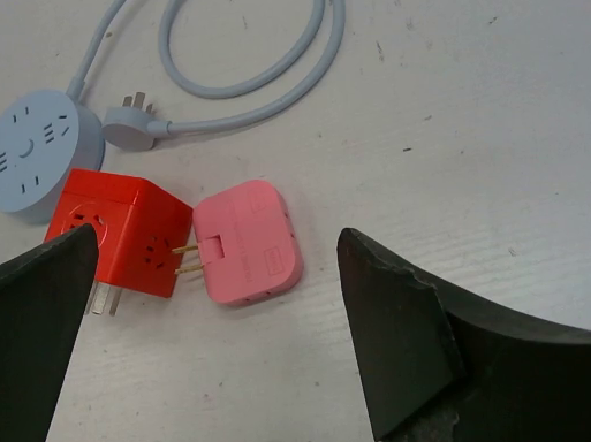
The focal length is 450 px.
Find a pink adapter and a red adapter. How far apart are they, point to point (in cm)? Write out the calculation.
Pink adapter: at (243, 233), depth ~ 25.4 cm
Red adapter: at (138, 221), depth ~ 24.0 cm
Offset in the image plane ~ 5.6 cm
Depth offset = 25.4 - 24.0 = 1.4 cm
Distance = sqrt(offset in the image plane**2 + depth offset**2) = sqrt(5.6**2 + 1.4**2) = 5.8 cm
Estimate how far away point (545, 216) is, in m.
0.214
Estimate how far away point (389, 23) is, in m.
0.283
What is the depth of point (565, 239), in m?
0.208
